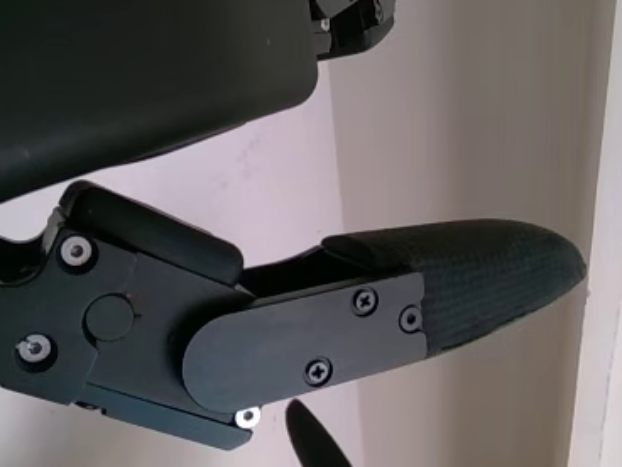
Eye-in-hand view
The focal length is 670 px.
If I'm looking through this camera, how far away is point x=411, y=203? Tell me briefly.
Point x=411, y=203 lies at roughly 0.472 metres from the camera.
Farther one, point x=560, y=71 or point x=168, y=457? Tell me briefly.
Comparing point x=168, y=457 and point x=560, y=71, the more distant object is point x=560, y=71.
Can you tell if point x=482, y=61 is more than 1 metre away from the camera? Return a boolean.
false
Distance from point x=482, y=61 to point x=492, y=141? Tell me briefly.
Between point x=492, y=141 and point x=482, y=61, the distance is 0.051 metres.
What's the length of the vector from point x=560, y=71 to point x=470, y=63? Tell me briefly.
The actual distance between point x=560, y=71 and point x=470, y=63 is close to 0.052 metres.
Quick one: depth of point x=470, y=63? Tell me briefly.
Point x=470, y=63 is at a depth of 0.419 metres.
